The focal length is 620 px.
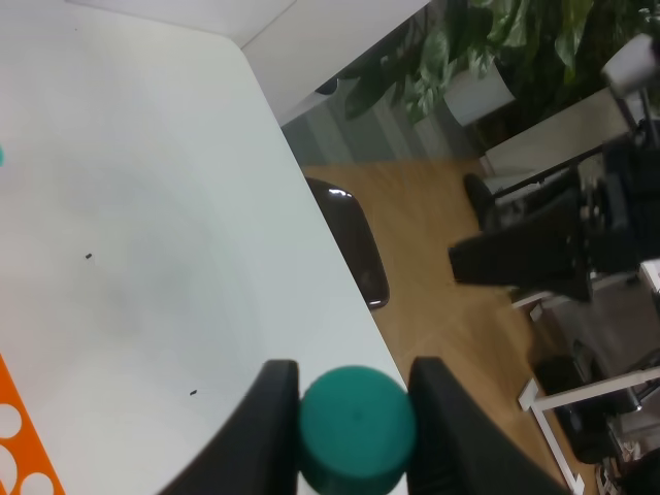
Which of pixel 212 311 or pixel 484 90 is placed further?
pixel 484 90

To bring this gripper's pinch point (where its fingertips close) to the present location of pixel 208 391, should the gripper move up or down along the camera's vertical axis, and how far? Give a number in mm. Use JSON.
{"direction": "down", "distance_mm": 65}

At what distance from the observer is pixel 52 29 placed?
0.443 meters

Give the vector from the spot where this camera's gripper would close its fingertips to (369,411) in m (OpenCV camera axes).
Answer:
(0.002, -0.003, -0.018)

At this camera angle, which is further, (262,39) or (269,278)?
(262,39)

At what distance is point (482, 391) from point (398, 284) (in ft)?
2.087

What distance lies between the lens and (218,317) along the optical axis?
0.462 metres

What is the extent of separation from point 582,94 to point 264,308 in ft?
13.172

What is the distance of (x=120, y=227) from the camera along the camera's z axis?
1.372ft

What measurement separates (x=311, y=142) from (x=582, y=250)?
6.858ft

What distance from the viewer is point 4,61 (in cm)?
39.4

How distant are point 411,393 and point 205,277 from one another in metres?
0.374

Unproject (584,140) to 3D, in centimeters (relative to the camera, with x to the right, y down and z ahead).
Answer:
(159.0, -70.4, 402.6)

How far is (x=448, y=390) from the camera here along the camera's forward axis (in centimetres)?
10.4

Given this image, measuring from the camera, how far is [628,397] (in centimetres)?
336.1

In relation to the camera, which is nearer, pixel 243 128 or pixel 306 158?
pixel 243 128

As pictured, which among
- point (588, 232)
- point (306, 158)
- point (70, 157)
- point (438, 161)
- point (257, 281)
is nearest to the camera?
point (588, 232)

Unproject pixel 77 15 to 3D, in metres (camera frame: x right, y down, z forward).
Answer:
(-0.192, -0.175, 0.471)

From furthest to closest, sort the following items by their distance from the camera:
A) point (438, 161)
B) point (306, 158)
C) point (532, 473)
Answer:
point (438, 161), point (306, 158), point (532, 473)

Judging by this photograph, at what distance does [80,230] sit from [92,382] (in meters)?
0.096

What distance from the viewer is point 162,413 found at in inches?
15.14

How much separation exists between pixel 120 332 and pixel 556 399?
10.563 ft

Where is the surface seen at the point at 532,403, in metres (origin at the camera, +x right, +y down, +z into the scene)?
(0.987, 0.763, 3.149)

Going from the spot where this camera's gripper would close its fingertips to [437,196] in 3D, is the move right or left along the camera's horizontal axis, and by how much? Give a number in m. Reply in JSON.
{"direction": "right", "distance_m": 0.513}

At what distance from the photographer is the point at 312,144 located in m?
2.311

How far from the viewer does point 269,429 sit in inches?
3.63

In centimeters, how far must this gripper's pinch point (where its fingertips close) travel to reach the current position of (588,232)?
18.0
